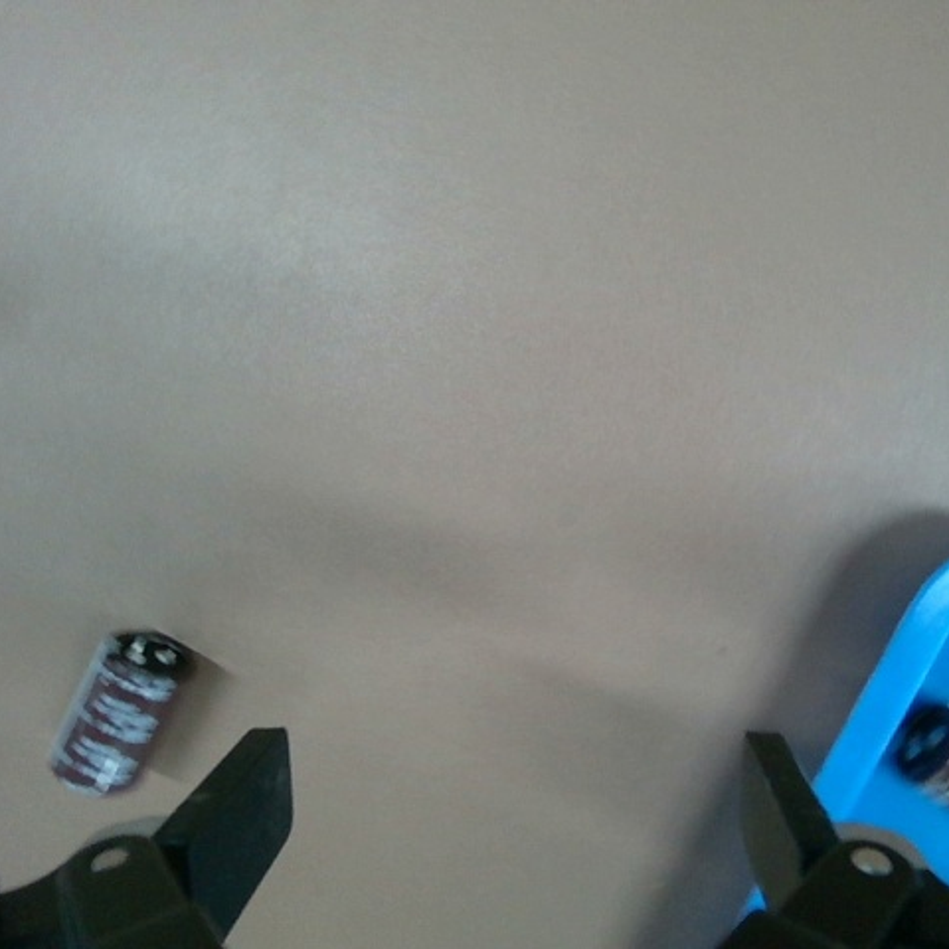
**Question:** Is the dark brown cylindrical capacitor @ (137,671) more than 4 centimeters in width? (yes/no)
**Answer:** no

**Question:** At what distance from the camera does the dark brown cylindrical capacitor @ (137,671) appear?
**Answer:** From the viewpoint of this photo, the dark brown cylindrical capacitor @ (137,671) is 24.5 centimeters away.

